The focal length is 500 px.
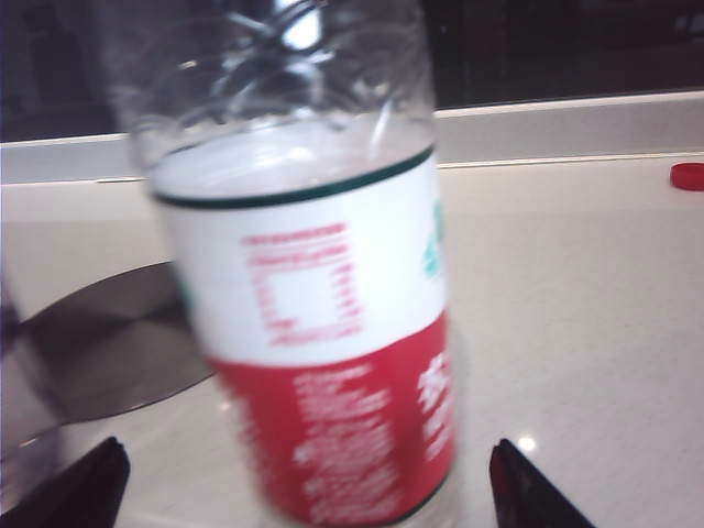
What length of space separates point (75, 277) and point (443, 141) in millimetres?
349

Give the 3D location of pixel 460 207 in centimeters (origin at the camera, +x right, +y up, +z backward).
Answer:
(8.5, 4.6, -41.5)

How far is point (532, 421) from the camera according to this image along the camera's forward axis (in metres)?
0.201

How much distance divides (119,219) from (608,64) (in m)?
0.481

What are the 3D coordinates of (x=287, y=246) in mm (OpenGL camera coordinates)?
(-13, 3, -90)

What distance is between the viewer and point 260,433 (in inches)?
4.65

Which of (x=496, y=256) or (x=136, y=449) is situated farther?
(x=496, y=256)

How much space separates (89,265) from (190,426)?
240 mm

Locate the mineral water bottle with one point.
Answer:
(314, 319)

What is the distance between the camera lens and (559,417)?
7.92 inches

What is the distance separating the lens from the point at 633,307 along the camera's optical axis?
0.261 m

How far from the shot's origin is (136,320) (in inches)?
12.31

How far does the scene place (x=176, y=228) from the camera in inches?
3.98

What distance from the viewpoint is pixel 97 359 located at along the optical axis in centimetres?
28.0

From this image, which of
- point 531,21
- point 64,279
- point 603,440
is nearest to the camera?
point 603,440

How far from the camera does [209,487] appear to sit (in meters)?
0.193

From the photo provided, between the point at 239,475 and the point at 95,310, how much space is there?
19.3 cm

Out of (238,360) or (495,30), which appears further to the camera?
(495,30)
